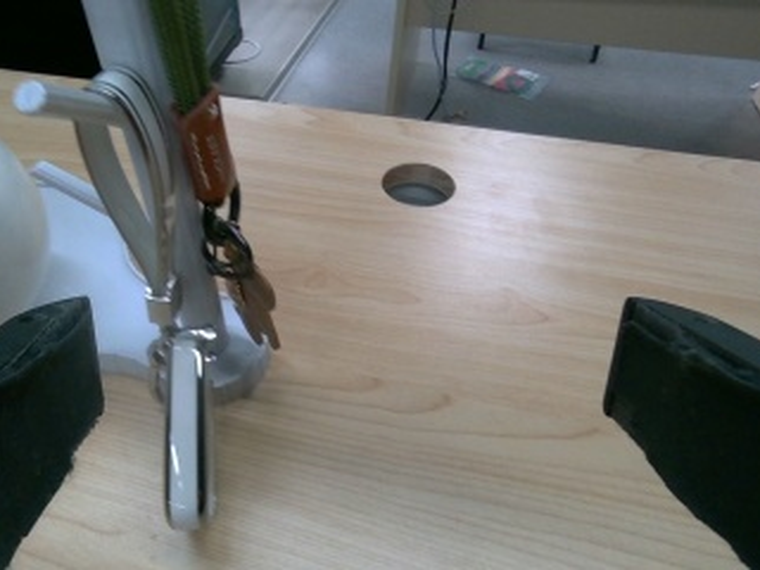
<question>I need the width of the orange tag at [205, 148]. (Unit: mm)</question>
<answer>14 mm</answer>
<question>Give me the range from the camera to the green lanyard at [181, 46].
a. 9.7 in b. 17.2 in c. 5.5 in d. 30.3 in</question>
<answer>c</answer>
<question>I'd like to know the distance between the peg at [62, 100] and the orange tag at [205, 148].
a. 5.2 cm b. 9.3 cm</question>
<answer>a</answer>
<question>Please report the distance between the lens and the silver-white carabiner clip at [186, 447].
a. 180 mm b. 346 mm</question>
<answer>a</answer>
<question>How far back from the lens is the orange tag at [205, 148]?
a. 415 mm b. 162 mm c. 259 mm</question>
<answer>b</answer>
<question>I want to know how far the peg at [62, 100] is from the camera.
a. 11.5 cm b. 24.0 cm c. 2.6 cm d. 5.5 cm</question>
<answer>a</answer>
